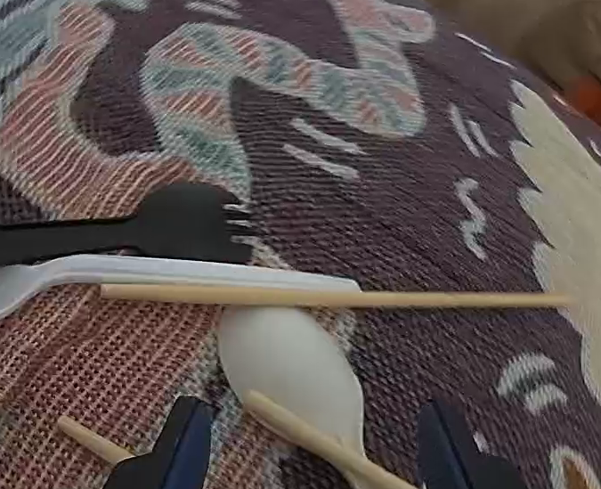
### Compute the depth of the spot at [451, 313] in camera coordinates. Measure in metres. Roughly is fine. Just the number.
0.19

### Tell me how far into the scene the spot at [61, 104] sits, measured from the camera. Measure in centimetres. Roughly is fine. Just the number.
18

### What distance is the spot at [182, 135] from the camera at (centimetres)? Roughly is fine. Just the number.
19

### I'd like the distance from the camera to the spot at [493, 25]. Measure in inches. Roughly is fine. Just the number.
21

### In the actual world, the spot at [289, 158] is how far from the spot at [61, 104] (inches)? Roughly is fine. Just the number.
3

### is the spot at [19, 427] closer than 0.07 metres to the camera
no

